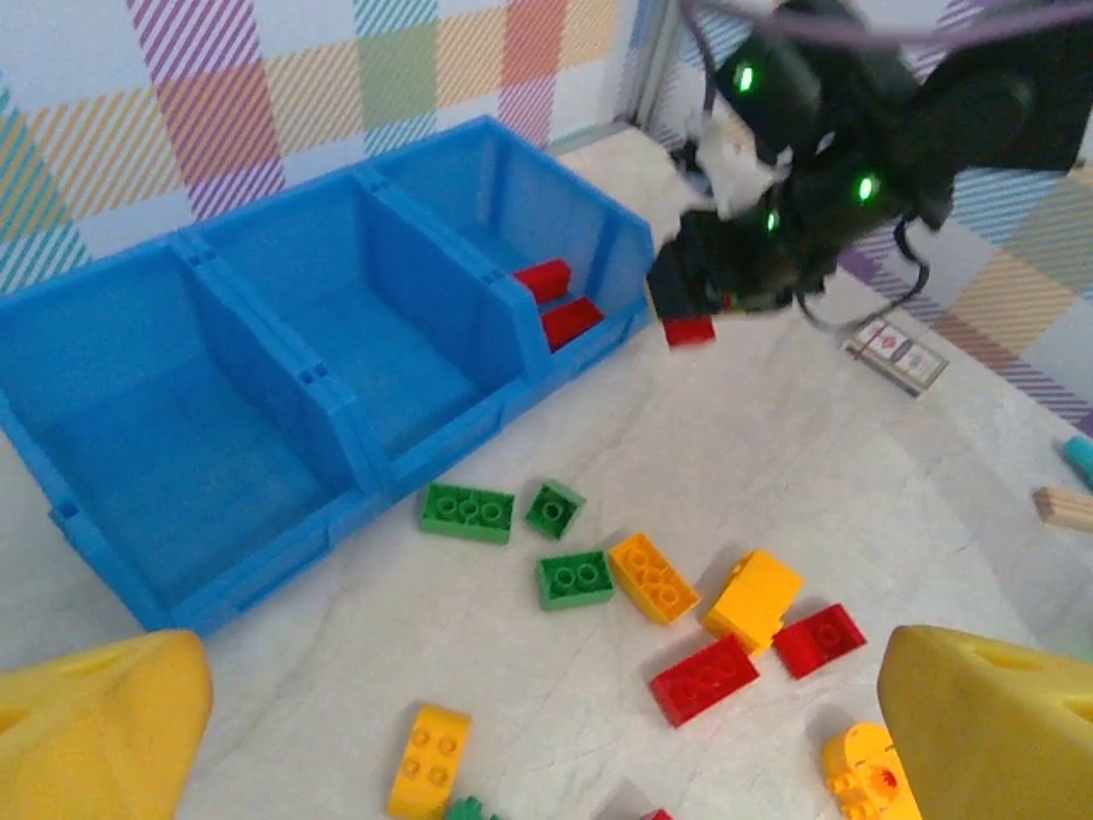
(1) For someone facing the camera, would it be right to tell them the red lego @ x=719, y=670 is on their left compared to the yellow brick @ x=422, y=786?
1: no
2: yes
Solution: 2: yes
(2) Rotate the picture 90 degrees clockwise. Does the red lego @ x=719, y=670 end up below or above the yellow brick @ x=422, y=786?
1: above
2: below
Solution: 2: below
